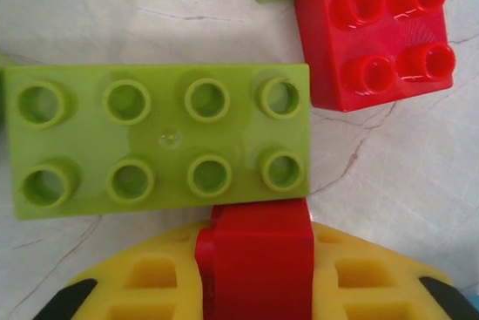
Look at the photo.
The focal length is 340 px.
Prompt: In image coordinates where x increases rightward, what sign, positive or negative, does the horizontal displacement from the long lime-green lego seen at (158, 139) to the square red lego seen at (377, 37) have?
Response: positive

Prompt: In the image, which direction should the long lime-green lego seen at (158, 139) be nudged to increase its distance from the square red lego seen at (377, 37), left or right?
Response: left

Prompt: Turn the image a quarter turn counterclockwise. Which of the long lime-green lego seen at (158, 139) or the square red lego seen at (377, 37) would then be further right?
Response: the long lime-green lego

